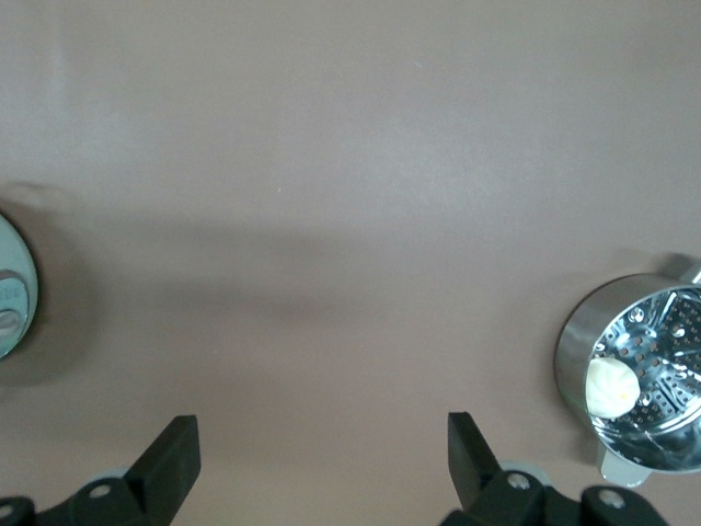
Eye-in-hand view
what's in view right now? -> A metal pot with a round white item inside, part of a pale green round object, and the black gripper fingers on a plain tabletop.
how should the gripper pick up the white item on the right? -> Lower in from above, clear the rim, and close gently so it doesn't get squashed.
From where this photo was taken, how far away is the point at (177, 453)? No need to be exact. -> 13 cm
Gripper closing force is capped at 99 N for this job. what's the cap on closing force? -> 99 N
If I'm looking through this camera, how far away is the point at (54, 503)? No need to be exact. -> 62 cm
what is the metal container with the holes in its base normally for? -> Steaming or draining food
